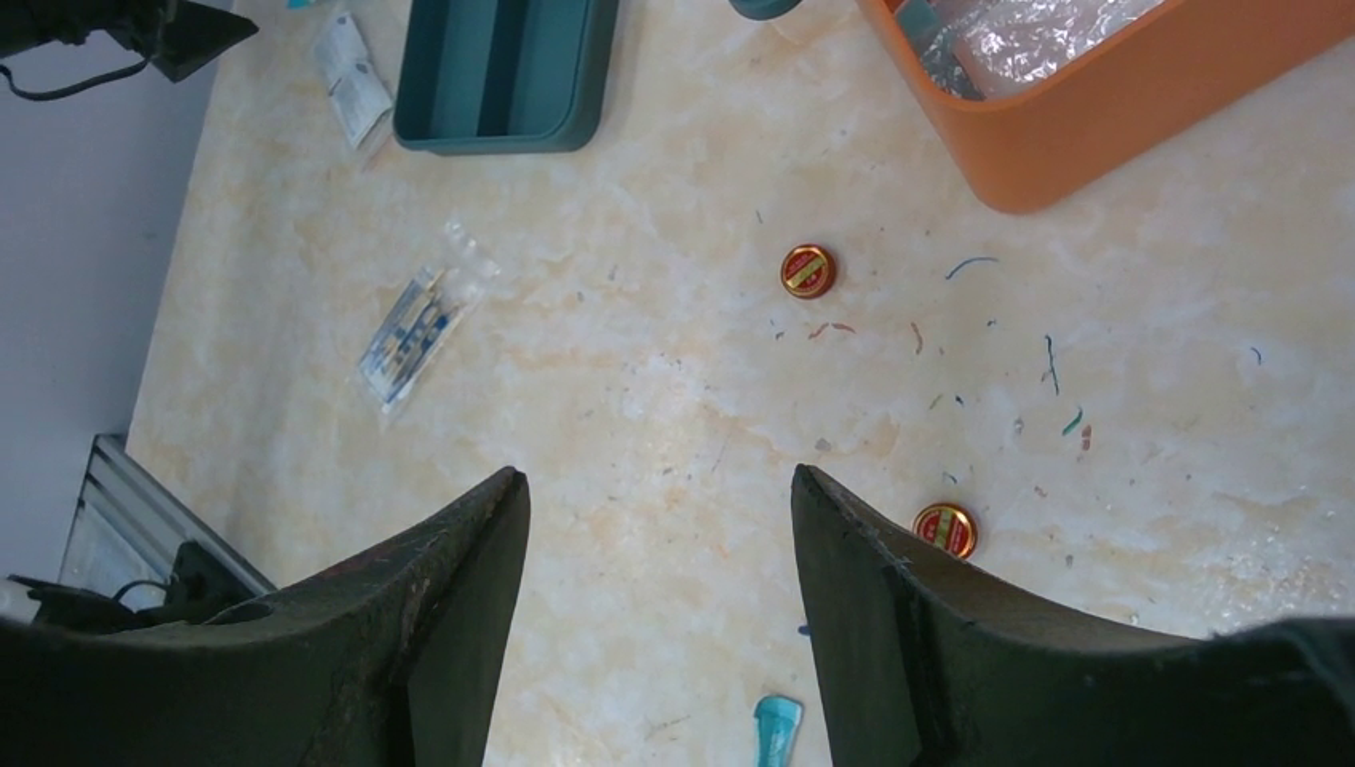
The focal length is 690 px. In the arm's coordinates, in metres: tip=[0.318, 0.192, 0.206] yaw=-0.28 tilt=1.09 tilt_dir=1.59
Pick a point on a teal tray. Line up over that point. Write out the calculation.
Teal tray: pixel (505, 56)
Where the gripper would land: (870, 485)
Error right in the image ≈ -0.211 m
Error up in the image ≈ 0.266 m
Image right, in the arm's axes = (cos(yaw), sin(yaw)) = (cos(-0.28), sin(-0.28)) = (0.961, -0.276)
Image up, in the arm's axes = (-sin(yaw), cos(yaw)) = (0.276, 0.961)
Move = error right * image right + error up * image up = -0.211 * (0.961, -0.276) + 0.266 * (0.276, 0.961) = (-0.129, 0.314) m
New position = tip + move = (0.318, 0.192) + (-0.129, 0.314) = (0.189, 0.506) m
Distance to move = sqrt((-0.129)^2 + 0.314^2) = 0.339 m
Lined up to begin with (within 0.02 m)? 0.339 >= 0.02, so no
